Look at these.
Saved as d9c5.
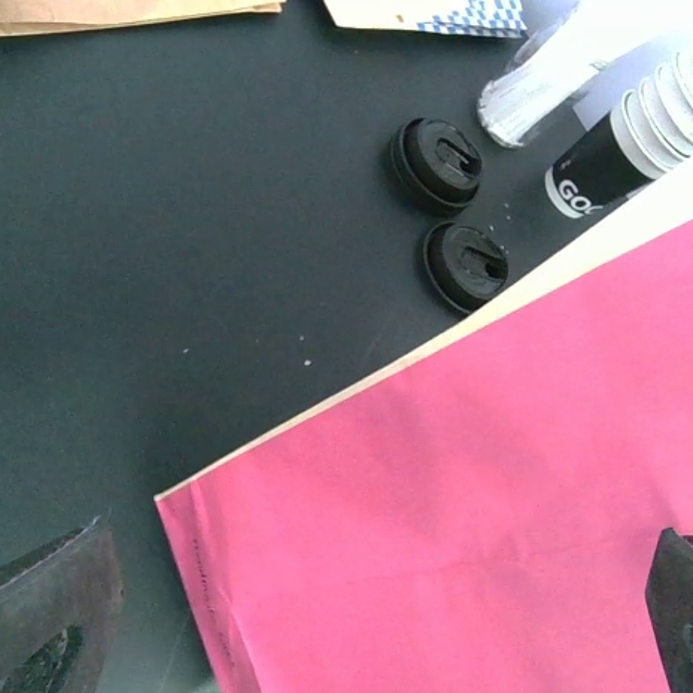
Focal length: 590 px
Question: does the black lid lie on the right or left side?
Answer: right

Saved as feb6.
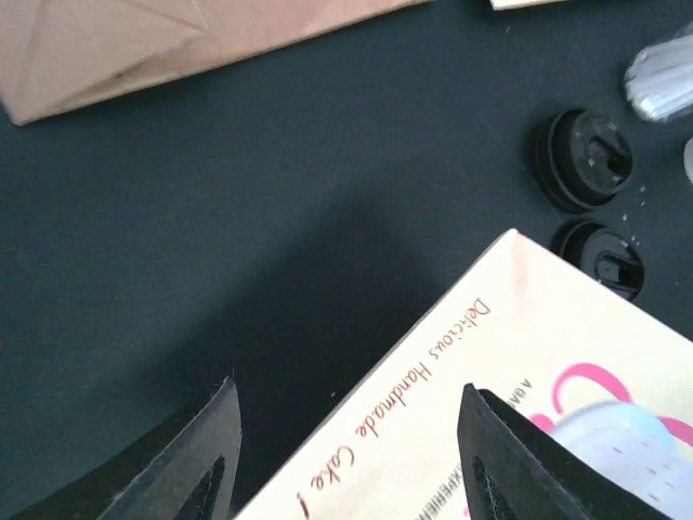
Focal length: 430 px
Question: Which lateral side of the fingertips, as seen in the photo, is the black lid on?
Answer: right

